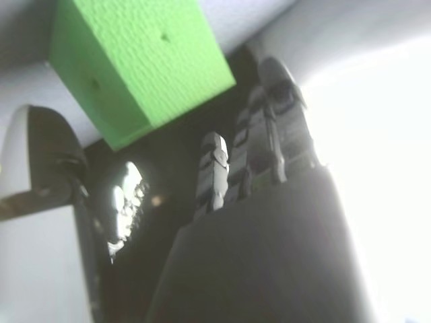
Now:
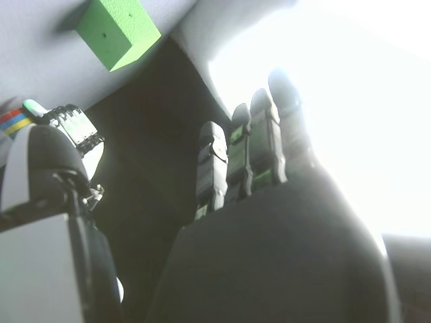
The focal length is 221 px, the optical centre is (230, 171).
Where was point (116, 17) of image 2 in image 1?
[119, 44]
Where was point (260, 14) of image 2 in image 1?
[414, 29]
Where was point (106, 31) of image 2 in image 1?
[97, 77]
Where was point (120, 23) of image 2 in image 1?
[127, 61]
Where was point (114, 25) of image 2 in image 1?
[111, 68]
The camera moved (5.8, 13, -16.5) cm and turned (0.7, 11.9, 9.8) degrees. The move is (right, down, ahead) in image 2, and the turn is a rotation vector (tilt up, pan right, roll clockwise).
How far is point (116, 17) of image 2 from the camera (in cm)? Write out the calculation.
Same point in image 1: (119, 44)
Lens distortion: small
With the camera's turn undone = (119, 44) rotated by (-0.7, -11.9, -9.8) degrees = (31, 56)
Shift in x = 31 - 116 = -85 px
Pixels from centre = 31 - 230 = -199 px
Depth = (focal length * move right - pixels from centre * move ahead) / shift = (221 * 5.8 - (-199) * (-16.5)) / (-85) = (1281.8 - 3283.5) / (-85) = -2001.7 / (-85) = 23.5 cm
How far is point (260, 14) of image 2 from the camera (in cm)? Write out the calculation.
Same point in image 1: (414, 29)
Lens distortion: too large to triangulate
Depth by eye ~ 43.2 cm
